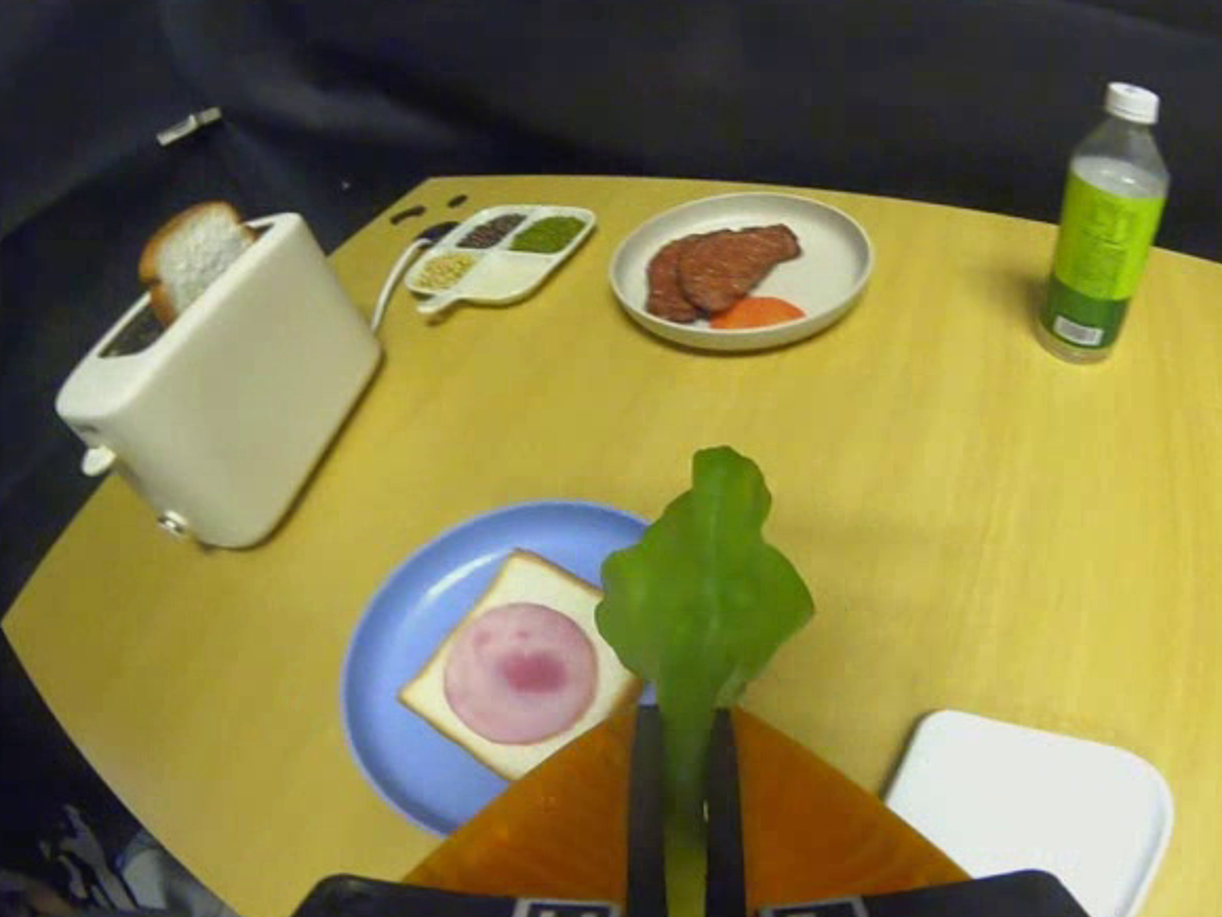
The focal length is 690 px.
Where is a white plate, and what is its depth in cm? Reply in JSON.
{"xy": [820, 275], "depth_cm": 52.2}
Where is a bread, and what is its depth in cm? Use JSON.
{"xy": [203, 239], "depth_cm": 36.1}
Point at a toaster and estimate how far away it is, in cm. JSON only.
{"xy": [213, 397], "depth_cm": 36.3}
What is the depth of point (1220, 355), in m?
0.416
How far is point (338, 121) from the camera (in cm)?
79.1
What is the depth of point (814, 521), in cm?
38.3
